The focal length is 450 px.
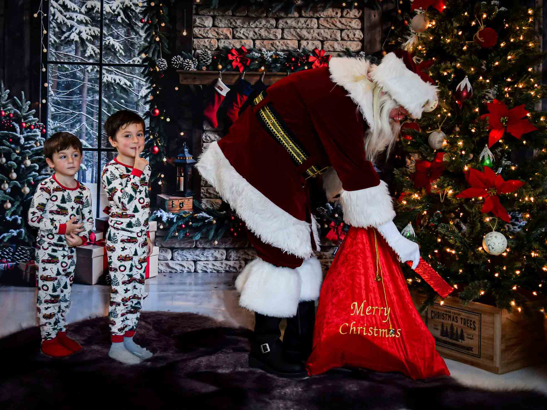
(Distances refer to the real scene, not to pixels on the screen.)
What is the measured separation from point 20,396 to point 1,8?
3709 mm

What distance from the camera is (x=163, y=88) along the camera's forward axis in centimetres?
409

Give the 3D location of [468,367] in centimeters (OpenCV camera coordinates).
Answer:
(92, 77, 215)

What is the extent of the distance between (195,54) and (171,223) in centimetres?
154

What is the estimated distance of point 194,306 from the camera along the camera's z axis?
309 centimetres

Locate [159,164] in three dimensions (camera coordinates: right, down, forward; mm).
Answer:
(-1037, -366, 4117)

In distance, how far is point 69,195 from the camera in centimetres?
227

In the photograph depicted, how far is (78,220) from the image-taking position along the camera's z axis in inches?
90.8

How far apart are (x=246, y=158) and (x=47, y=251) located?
3.57 ft

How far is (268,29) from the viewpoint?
4121 mm

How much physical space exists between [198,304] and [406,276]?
1464 mm

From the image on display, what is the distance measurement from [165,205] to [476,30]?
2801 millimetres

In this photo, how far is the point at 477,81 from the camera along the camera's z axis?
91.2 inches

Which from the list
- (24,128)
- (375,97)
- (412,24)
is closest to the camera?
(375,97)

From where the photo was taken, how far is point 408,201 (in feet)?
8.22

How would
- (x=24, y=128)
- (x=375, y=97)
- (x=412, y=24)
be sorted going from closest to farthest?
(x=375, y=97) → (x=412, y=24) → (x=24, y=128)

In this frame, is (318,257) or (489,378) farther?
(318,257)

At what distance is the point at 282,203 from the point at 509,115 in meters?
1.19

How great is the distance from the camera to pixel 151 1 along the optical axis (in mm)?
4035

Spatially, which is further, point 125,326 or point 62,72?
point 62,72

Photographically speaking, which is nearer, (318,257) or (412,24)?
(412,24)

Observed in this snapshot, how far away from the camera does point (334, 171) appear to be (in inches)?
87.6

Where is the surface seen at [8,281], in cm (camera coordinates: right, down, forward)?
(-213, 62, 364)
